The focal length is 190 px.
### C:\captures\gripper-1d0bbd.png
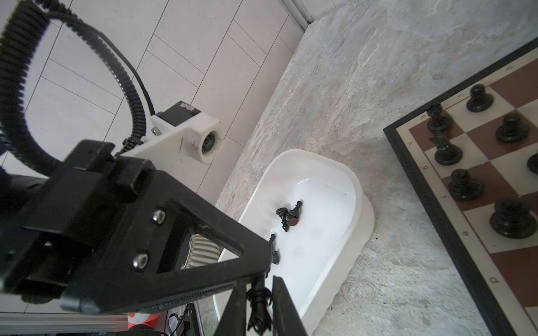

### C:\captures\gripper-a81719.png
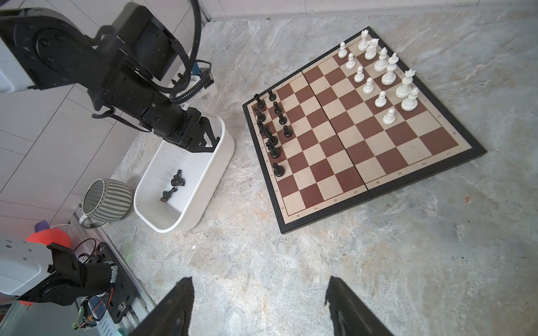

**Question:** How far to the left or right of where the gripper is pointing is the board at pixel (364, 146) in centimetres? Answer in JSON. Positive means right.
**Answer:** {"right_cm": 17.2}

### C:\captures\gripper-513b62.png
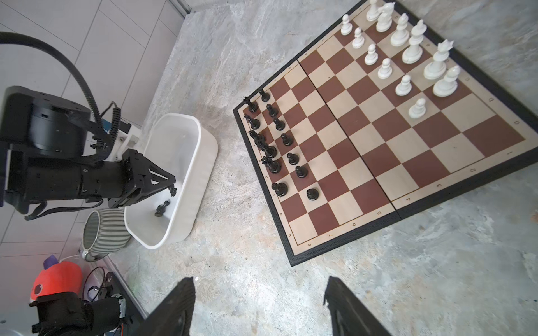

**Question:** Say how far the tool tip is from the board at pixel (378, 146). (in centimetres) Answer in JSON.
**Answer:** {"answer_cm": 23.2}

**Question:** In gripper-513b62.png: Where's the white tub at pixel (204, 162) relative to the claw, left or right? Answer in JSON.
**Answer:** {"answer": "left"}

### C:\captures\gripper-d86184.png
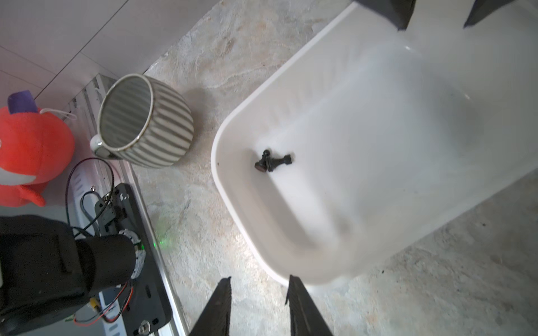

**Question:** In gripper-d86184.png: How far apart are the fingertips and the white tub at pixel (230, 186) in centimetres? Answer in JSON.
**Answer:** {"answer_cm": 10.3}

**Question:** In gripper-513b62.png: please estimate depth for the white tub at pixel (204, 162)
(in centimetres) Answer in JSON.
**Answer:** {"answer_cm": 36.0}

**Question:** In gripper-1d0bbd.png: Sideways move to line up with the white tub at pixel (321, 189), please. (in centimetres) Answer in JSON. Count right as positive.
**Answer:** {"right_cm": 9.7}

